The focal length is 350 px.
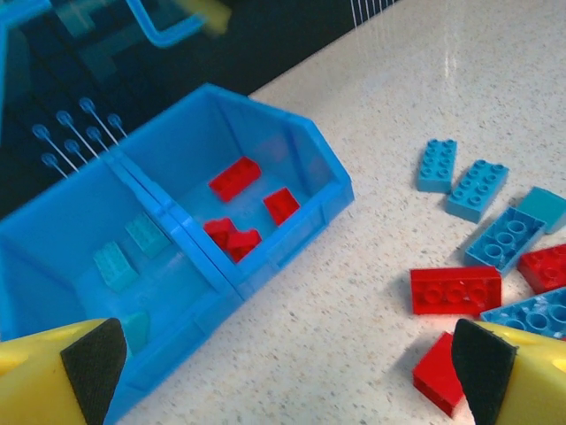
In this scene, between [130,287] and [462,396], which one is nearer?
[462,396]

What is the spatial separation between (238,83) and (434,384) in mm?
563

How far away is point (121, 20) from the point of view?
19.05 inches

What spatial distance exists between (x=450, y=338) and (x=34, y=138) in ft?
1.88

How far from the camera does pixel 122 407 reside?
27.4cm

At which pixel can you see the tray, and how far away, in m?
(296, 239), 0.328 m

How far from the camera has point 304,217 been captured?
0.32 meters

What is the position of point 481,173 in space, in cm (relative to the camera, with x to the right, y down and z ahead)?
(19.7, -3.8, 33.9)

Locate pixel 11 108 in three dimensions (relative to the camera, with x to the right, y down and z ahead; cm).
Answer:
(-36.7, -14.0, 46.1)

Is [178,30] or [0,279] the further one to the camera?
[178,30]

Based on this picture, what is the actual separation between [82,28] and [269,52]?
302 mm

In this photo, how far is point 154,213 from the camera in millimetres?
298

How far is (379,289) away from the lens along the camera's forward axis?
1.018 ft

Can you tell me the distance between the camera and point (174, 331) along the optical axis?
28.0 cm

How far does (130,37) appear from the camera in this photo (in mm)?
500

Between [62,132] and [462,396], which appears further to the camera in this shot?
[62,132]

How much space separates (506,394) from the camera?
7.1 cm

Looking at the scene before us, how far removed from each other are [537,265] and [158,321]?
0.35 metres
